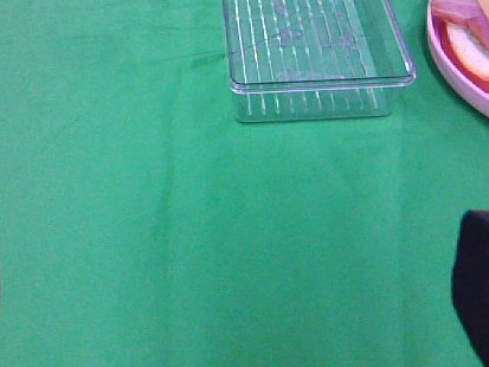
Estimate the straight-line distance from the gripper tips to the bread slice. [inches] Leave out the unit. 15.6
